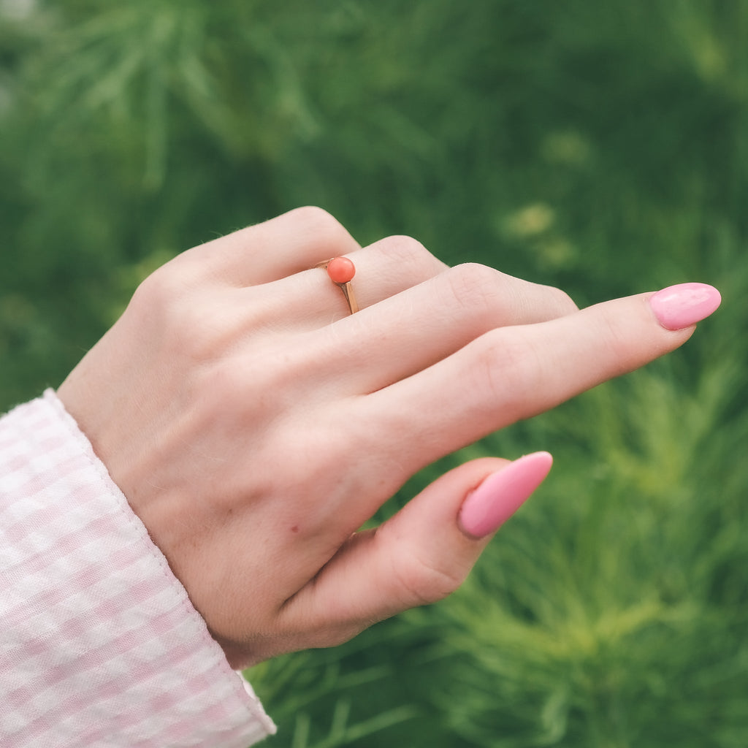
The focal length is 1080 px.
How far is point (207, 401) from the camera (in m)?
0.262
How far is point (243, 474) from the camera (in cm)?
25.5
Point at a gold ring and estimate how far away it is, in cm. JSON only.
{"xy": [342, 277], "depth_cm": 27.4}
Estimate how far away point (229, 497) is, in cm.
25.6
